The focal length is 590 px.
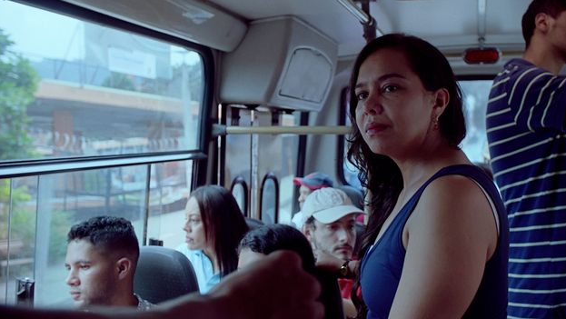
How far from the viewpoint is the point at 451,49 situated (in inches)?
179

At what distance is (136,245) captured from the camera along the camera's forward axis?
2273mm

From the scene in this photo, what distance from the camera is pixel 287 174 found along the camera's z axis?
476cm

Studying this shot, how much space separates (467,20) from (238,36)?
5.34 ft

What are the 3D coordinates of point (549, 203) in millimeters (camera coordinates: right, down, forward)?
(747, 122, 1649)

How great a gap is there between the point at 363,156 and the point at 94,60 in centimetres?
135

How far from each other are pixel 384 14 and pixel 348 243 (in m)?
1.54

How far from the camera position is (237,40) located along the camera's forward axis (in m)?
3.36

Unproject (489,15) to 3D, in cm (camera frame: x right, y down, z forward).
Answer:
(133, -93, 380)

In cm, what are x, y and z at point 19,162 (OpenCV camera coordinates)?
(-89, 1, 199)

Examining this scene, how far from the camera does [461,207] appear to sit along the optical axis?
3.79 feet

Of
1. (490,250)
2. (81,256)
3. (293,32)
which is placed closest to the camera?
(490,250)

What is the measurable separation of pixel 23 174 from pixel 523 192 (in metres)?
1.60

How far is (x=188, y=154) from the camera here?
10.7ft

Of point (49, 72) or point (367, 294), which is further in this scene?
point (49, 72)

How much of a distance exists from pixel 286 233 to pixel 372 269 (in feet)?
2.16

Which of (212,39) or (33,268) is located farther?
(212,39)

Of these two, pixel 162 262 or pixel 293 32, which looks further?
pixel 293 32

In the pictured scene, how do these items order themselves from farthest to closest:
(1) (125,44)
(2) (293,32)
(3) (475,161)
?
(3) (475,161), (2) (293,32), (1) (125,44)

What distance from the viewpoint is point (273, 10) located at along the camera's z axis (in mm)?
3154

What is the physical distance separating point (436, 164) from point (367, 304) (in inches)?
14.2

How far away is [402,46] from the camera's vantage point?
4.70 feet

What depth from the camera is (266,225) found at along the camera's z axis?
6.81ft
